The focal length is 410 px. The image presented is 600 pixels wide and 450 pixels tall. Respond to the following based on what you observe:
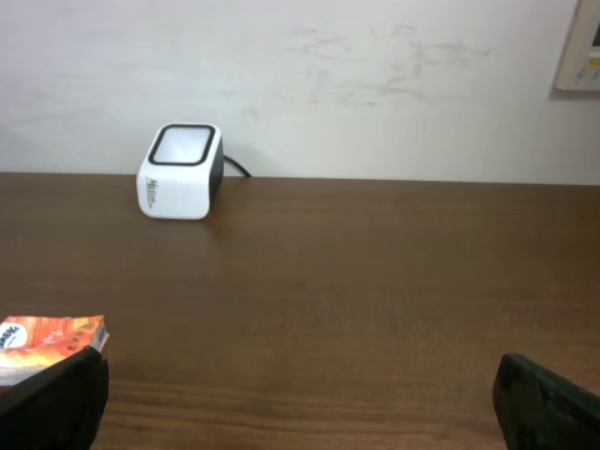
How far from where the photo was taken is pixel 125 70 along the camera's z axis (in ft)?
1.85

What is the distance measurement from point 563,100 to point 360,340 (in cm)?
47.7

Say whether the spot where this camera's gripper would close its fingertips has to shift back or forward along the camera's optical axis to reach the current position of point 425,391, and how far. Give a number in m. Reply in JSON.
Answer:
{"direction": "forward", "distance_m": 0.194}

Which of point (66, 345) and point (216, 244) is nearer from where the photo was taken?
point (66, 345)

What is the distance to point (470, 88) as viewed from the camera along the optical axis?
0.56 meters

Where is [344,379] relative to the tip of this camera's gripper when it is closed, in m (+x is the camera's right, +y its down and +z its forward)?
(0.033, 0.079, 0.203)

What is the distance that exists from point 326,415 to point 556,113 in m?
0.54

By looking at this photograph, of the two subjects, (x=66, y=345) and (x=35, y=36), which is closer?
(x=66, y=345)

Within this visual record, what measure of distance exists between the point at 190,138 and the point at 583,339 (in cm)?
47.6

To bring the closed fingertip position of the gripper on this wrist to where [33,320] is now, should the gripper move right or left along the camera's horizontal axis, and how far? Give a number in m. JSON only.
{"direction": "left", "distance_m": 0.205}

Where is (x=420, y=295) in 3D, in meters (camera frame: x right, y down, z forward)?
(0.114, 0.067, 0.384)

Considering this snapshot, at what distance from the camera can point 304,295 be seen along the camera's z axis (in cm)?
38.2

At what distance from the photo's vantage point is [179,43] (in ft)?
1.79

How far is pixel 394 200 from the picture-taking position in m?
0.56

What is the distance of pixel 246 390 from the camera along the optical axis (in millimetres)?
288

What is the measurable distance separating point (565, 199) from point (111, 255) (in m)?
0.60

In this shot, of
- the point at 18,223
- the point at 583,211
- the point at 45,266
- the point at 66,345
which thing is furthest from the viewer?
the point at 583,211

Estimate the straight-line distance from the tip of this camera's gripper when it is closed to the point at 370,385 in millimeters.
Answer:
220

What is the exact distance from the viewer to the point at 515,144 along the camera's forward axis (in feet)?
1.96

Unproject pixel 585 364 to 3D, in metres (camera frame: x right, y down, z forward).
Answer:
(0.221, 0.108, 0.312)

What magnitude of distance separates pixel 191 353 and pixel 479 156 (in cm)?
50.2

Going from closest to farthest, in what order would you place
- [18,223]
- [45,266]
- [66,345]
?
[66,345]
[45,266]
[18,223]

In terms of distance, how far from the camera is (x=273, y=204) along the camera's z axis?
0.55m

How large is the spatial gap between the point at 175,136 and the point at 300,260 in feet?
0.81

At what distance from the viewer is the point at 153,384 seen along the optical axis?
29.1 centimetres

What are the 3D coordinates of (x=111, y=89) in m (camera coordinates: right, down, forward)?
(-0.270, -0.195, 0.578)

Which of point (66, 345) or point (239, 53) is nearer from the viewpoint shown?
point (66, 345)
